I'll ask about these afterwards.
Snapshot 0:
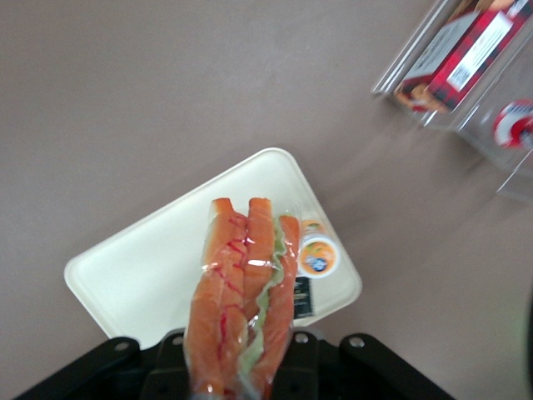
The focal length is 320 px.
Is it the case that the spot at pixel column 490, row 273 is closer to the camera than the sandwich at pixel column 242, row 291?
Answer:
no
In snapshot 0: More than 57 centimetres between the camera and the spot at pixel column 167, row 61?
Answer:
no
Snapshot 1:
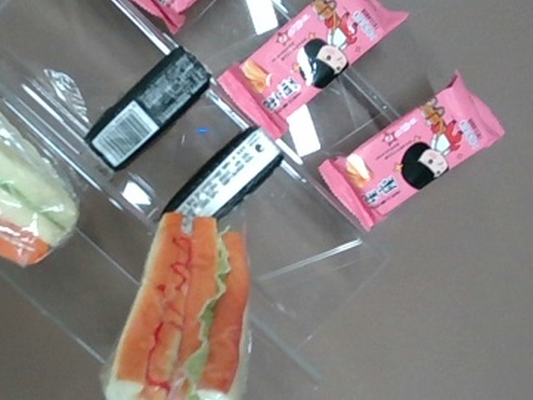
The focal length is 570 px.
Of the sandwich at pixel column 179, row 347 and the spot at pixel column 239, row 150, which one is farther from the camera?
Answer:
spot at pixel column 239, row 150
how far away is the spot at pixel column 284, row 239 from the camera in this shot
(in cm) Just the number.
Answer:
46.0
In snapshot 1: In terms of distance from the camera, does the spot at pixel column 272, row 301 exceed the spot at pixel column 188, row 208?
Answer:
yes
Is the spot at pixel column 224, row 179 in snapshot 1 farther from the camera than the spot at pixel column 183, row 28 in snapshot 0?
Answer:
no
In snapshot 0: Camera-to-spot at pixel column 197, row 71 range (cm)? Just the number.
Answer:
41.4
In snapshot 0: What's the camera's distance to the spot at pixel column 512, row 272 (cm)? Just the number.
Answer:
49.4
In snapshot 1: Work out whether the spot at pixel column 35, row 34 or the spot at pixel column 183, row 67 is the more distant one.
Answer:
spot at pixel column 35, row 34
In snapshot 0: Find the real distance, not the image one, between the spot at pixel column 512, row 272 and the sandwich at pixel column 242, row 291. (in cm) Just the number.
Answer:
54.1
